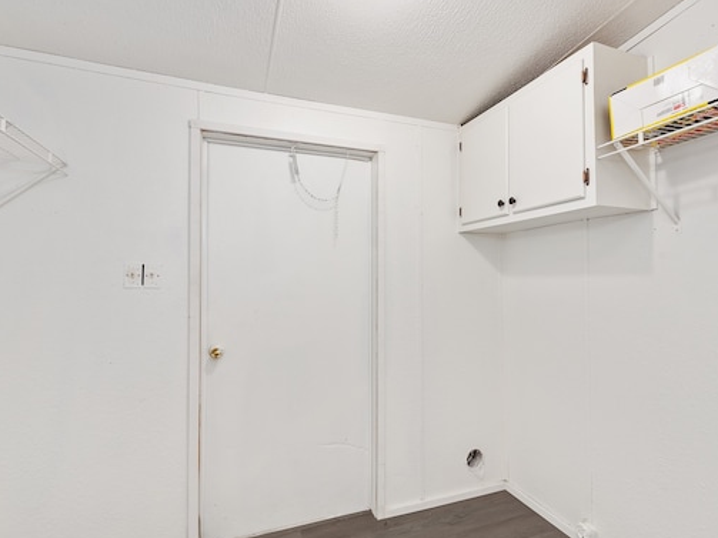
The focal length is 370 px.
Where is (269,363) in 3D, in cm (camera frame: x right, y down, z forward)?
(-47, 50, 202)

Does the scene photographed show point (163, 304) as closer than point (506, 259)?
Yes

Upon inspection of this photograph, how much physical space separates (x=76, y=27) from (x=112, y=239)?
0.84 m

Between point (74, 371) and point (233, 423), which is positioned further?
point (233, 423)

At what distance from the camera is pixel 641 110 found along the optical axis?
4.12 feet

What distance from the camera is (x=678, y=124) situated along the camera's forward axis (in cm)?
120

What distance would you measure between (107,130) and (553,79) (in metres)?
1.98

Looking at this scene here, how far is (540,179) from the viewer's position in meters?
1.66

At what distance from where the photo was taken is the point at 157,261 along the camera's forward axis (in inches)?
70.3

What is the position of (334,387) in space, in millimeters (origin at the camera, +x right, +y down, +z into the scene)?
(-131, 667, 2117)

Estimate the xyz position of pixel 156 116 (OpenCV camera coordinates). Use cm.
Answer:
(-95, -72, 181)

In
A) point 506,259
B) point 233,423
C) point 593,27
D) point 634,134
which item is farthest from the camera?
point 506,259

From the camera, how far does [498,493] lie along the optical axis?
229 centimetres

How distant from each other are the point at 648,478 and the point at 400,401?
1.16 metres

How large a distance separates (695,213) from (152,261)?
2257 millimetres

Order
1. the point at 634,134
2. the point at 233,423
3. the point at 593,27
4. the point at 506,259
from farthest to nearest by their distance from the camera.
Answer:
the point at 506,259 > the point at 233,423 > the point at 593,27 > the point at 634,134

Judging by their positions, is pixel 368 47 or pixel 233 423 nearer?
pixel 368 47

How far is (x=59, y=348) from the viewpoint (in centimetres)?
165

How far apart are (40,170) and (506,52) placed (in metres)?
2.08

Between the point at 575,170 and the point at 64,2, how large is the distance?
201 centimetres

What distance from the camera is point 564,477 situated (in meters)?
1.91

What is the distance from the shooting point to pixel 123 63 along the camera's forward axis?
5.68 feet

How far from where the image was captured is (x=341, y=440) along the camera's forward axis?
2.13 m
